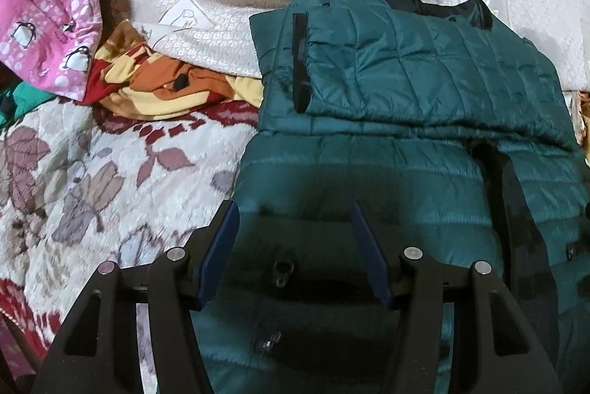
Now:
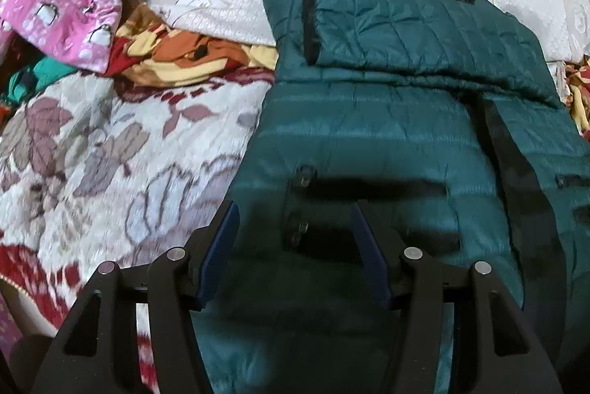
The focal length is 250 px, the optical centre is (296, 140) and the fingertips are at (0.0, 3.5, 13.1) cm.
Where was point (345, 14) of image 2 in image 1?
[344, 49]
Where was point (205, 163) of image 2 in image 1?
[176, 233]
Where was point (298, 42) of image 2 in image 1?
[286, 82]
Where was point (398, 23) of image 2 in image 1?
[407, 58]
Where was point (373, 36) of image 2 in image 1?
[377, 76]
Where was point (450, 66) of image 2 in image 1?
[466, 117]
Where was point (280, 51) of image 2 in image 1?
[265, 92]
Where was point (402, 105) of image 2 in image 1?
[406, 170]
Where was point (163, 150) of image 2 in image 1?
[136, 204]
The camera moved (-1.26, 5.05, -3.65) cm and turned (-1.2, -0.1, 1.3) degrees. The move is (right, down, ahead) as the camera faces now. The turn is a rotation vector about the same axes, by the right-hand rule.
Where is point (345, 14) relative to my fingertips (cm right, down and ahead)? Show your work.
Match in image 1: (344, 49)
Lens distortion: too large to triangulate
Depth: about 25.1 cm
Right of the camera: about 5.6 cm
Down from the camera: about -14.0 cm
Offset = (right, down, depth) - fingertips = (5.6, -14.0, 25.1) - (0.0, 3.5, 13.1) = (5.6, -17.5, 12.0) cm
Between the fingers? no
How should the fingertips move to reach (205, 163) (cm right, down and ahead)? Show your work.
Match in image 1: (176, 233)
Lens distortion: too large to triangulate
Depth: about 20.8 cm
Right of the camera: about -7.9 cm
Down from the camera: about 2.0 cm
Offset = (right, down, depth) - fingertips = (-7.9, 2.0, 20.8) - (0.0, 3.5, 13.1) = (-7.9, -1.5, 7.7) cm
Between the fingers? no
